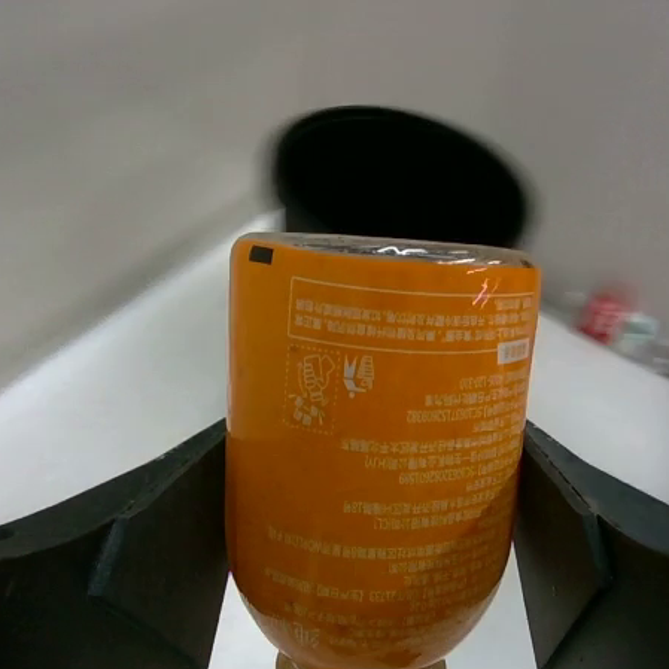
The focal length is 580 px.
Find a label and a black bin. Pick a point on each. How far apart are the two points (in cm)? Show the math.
Label: at (379, 371), depth ≈ 9.3 cm
Black bin: at (355, 170), depth ≈ 59.4 cm
Gap across the image ≈ 20.6 cm
Depth gap = 59.4 - 9.3 = 50.1 cm
Straight-line distance = √(gap across the image² + depth gap²) = √(20.6² + 50.1²) = 54.2 cm
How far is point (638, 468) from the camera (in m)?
0.705
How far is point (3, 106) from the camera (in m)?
0.496
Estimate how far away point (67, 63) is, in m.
0.531
